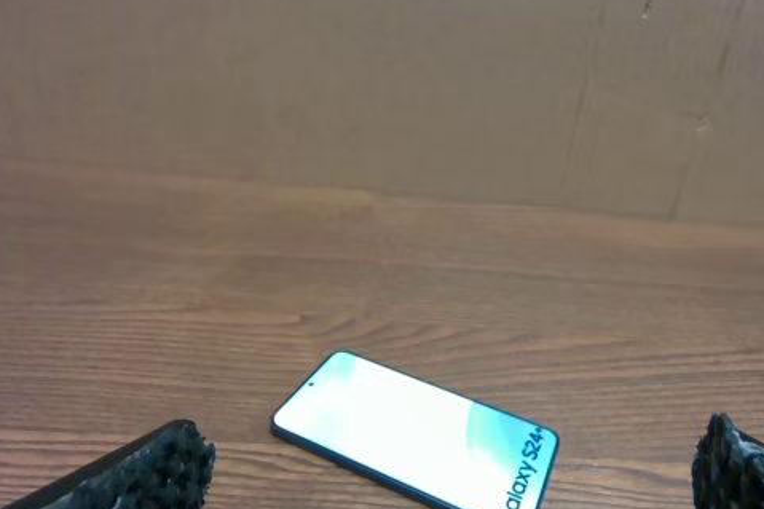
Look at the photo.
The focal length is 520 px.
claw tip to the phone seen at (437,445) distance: 20.9 centimetres
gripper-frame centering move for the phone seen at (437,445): left by 1.2 centimetres and down by 14.8 centimetres
